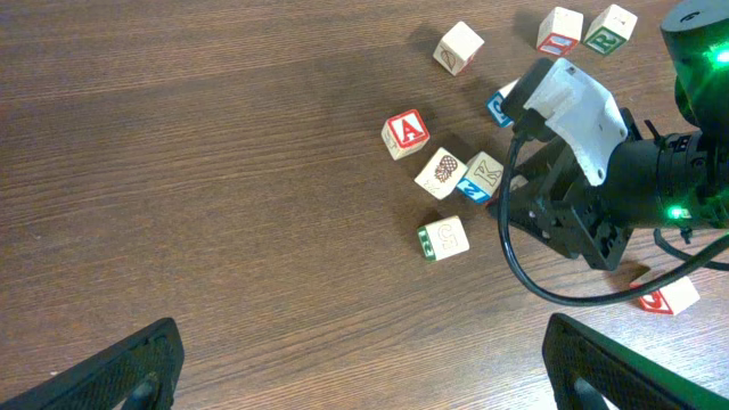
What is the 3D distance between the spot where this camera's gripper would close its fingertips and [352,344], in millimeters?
228

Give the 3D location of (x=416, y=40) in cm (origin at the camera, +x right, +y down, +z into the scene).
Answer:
(5.2, -16.9, 37.5)

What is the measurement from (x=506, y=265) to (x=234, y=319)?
24.2 cm

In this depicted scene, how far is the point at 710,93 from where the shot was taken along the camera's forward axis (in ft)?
0.532

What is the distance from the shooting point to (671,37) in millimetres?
162

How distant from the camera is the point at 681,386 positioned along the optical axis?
0.062 m

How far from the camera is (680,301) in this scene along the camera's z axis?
329 millimetres

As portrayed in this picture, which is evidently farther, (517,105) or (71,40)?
(71,40)

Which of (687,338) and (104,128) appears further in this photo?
(687,338)

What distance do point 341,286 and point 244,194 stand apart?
0.116 metres

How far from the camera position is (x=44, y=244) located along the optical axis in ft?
0.971

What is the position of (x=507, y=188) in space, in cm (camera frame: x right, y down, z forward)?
(9.7, -1.2, 25.1)

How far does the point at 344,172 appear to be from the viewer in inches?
13.30

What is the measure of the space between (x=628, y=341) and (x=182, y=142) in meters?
0.442

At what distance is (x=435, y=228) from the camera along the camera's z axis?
30.6 cm

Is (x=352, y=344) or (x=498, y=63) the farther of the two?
(x=498, y=63)

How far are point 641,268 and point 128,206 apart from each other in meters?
0.472

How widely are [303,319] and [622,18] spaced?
0.430m

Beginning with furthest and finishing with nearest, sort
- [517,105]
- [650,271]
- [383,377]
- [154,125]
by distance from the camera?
[650,271], [154,125], [383,377], [517,105]

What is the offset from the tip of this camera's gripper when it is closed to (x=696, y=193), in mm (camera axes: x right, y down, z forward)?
(177, -41, 99)

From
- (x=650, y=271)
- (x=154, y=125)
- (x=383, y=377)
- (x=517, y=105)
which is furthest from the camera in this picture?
(x=650, y=271)

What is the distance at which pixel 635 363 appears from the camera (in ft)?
0.226

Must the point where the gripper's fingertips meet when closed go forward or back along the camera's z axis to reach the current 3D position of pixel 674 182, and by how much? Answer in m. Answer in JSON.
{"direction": "forward", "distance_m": 0.106}

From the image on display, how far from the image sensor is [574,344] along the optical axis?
0.082 meters

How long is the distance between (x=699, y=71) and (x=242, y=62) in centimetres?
33.2

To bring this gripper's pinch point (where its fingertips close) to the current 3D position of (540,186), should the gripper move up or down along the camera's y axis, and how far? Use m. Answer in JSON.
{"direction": "up", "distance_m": 0.047}

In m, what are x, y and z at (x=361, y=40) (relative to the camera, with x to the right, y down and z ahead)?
(-0.004, -0.165, 0.368)
